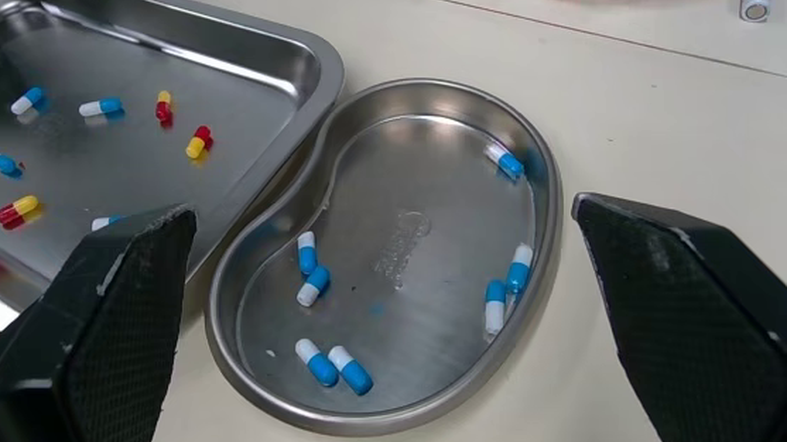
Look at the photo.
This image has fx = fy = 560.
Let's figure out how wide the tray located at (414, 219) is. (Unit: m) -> roughly 0.111 metres
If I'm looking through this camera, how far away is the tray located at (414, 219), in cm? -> roughly 24.8 centimetres
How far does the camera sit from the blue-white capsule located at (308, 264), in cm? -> roughly 23.1 centimetres
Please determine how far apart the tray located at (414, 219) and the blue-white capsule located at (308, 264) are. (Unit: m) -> roughly 0.053 metres
